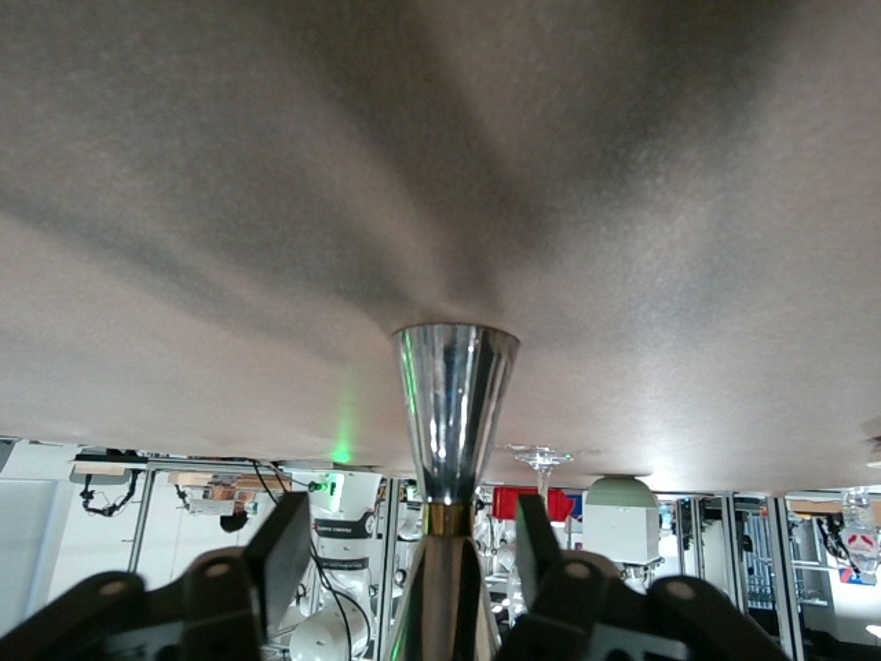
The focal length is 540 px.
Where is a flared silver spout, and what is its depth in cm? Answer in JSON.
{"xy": [457, 365], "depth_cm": 15.4}
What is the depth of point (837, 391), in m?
0.21
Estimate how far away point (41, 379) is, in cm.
27.8
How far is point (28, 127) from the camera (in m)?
0.07
